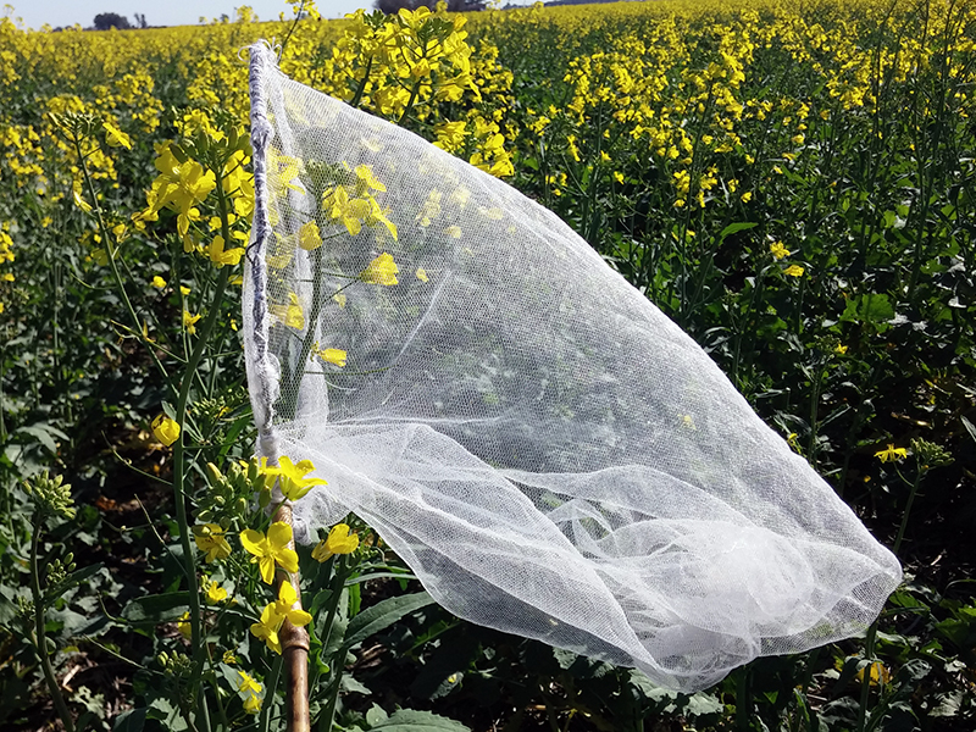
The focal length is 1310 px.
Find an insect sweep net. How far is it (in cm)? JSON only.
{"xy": [522, 410], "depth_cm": 64.4}
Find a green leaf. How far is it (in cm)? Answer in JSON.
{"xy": [383, 616], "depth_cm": 74.4}
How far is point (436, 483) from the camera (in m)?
0.61
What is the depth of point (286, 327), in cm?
59.3
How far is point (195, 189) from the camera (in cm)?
56.0
